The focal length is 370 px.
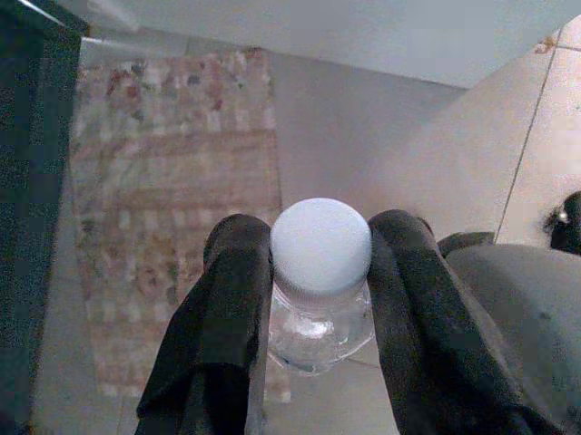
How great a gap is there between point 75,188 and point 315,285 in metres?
0.728

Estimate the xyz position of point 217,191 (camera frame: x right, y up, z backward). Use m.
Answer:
(-0.135, 0.045, -0.651)

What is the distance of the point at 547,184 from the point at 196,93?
0.593 meters

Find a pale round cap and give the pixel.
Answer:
(321, 247)

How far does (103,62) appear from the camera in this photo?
642mm

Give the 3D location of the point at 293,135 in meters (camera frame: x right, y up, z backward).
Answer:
(-0.001, 0.137, -0.621)

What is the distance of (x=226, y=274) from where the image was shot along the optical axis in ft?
0.230

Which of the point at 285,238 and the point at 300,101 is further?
the point at 300,101

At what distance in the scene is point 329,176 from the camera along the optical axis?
623mm

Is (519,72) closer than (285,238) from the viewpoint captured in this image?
No

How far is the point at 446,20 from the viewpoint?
1.209 feet

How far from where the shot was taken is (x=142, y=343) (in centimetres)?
71.6

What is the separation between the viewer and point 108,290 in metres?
0.707

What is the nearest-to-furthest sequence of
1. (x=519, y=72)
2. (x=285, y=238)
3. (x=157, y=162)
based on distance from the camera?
1. (x=285, y=238)
2. (x=519, y=72)
3. (x=157, y=162)

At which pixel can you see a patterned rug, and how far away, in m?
(172, 198), 0.664 m

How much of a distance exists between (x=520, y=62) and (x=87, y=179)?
75.7 cm

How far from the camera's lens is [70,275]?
712 mm

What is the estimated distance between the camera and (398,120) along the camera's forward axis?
593 mm

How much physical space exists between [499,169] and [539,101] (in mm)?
117
